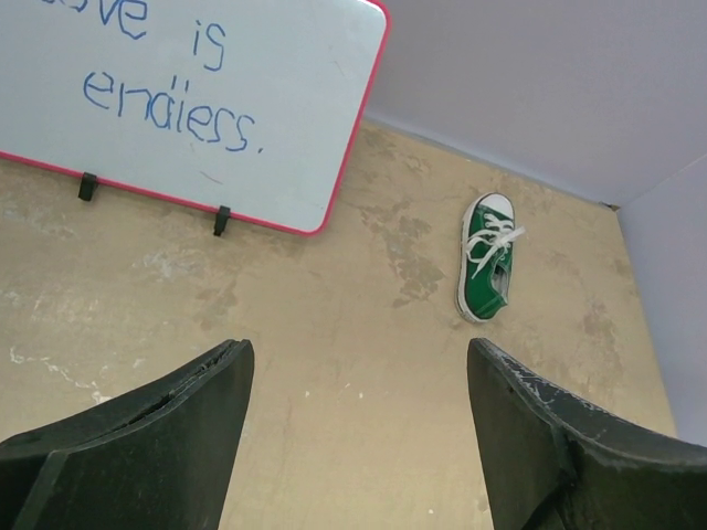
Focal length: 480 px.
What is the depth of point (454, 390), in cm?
67.1
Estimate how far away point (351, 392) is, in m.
0.601
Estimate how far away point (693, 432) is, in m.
0.830
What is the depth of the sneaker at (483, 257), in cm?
75.8
